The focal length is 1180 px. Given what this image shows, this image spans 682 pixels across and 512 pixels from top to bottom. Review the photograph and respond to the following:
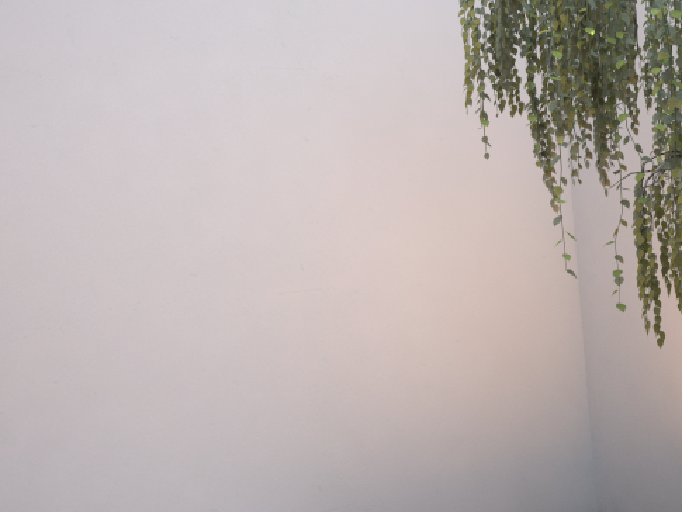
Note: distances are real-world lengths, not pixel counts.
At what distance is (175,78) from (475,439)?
6.18 feet

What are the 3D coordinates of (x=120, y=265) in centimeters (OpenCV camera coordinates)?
(-74, 4, 471)

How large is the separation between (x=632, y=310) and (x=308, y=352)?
138cm

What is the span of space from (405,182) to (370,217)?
0.22 metres

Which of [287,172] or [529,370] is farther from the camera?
[529,370]

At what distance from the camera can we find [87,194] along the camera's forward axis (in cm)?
469

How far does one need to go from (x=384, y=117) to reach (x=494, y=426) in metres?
1.41

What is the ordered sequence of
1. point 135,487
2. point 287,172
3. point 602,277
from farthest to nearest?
point 602,277, point 287,172, point 135,487

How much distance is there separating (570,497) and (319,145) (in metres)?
1.93

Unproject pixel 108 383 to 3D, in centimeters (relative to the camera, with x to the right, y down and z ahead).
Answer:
(-76, 46, 465)

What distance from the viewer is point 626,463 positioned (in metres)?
5.26

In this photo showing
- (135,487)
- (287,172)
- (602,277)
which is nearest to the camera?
(135,487)

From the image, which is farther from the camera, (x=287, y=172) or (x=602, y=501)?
(x=602, y=501)

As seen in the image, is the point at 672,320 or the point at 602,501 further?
the point at 602,501

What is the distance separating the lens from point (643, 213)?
9.56ft

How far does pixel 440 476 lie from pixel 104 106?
1.93 meters

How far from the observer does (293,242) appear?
4981mm

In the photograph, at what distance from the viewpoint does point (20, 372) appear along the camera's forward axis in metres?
4.54

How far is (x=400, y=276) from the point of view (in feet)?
16.9

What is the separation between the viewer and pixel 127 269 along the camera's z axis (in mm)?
4716

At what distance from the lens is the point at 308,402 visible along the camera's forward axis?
4942 mm

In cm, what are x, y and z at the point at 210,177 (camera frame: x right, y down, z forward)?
(-46, -29, 487)

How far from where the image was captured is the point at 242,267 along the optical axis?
4889mm
